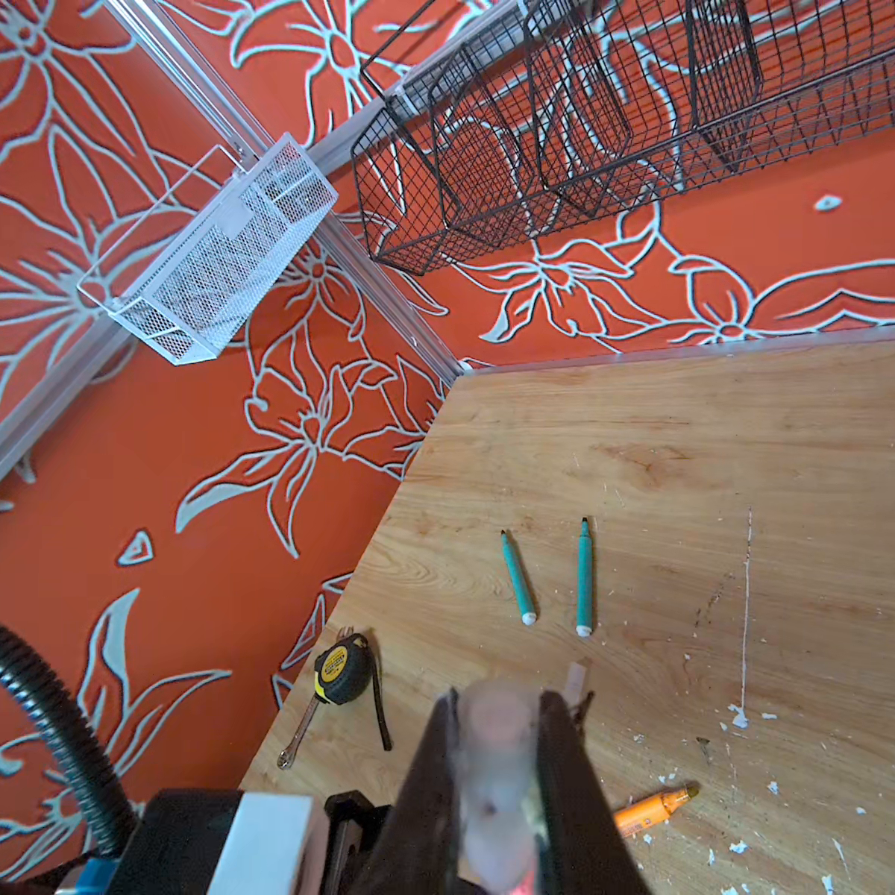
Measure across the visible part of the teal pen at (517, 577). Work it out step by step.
Real span ≈ 11.7 cm
Edges: (504, 530), (531, 624)
Span in pixels = √((531 - 504)² + (624 - 530)²) = 98 px
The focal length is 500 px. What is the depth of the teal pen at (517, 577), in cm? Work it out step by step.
Distance from the camera = focal length × real span / span in pixels = 500 × 11.7 / 98 = 59.7 cm
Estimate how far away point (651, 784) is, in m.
0.395
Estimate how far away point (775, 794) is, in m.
0.350
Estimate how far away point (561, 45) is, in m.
0.438
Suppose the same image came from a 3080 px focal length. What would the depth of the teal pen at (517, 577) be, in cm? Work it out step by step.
Distance from the camera = focal length × real span / span in pixels = 3080 × 11.7 / 98 = 367.7 cm
